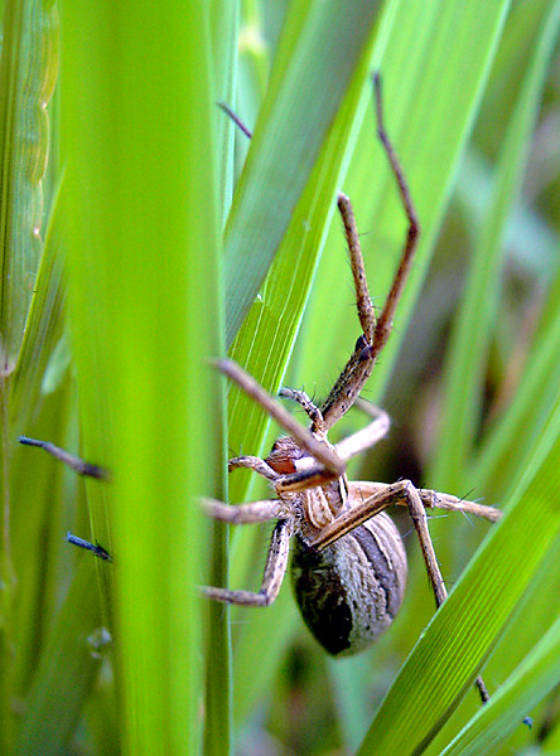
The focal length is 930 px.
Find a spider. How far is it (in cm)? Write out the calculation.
Pixel: (323, 494)
Edge pixels: (328, 650), (379, 81)
Span in the image = √((379 − 328)² + (650 − 81)²) = 571 px
Actual span ≈ 3.4 cm
Distance from the camera = focal length × actual span ÷ span in the image = 930 × 3.4 ÷ 571 = 5.5 cm
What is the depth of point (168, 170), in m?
0.032
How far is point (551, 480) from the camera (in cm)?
4.0
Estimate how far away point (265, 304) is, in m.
0.043
